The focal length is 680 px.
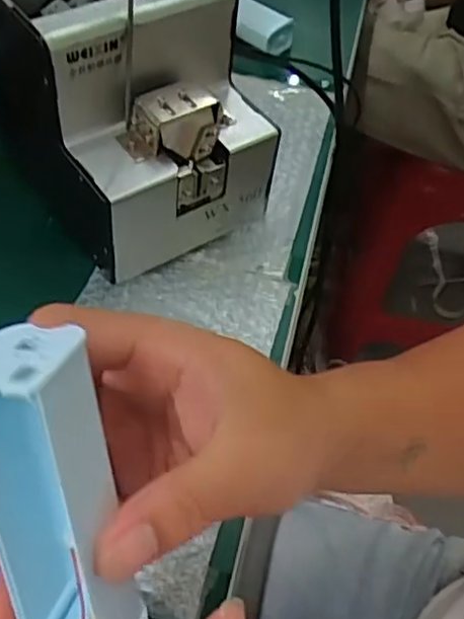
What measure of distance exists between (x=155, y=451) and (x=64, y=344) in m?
0.089

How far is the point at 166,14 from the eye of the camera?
384 millimetres

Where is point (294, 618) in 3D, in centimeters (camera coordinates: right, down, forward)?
(4.2, 20.8, 45.7)

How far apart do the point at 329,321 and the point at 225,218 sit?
0.800m

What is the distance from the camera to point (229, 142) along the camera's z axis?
41.0cm

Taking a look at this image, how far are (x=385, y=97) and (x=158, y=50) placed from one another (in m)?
0.566

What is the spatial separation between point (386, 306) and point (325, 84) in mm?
870

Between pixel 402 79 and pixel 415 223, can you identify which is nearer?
pixel 402 79

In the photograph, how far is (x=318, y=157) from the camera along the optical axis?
1.725 ft

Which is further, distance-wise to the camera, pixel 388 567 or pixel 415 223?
pixel 415 223

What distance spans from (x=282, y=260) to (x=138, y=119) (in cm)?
13.7

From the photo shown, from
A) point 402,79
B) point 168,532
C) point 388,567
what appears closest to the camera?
point 168,532

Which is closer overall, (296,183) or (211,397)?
(211,397)

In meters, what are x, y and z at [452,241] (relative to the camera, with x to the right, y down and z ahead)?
(0.480, -0.148, 1.484)

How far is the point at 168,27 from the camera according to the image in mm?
393

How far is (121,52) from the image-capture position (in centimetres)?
37.6

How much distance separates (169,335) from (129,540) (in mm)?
70

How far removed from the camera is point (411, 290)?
1417 millimetres

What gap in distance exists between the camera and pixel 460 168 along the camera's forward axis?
963 mm

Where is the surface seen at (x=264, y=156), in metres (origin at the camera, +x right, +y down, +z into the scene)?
(0.021, -0.097, 0.429)

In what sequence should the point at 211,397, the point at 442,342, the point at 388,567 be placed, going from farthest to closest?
the point at 388,567 → the point at 442,342 → the point at 211,397

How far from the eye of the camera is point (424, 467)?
0.321m

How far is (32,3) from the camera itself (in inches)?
17.27
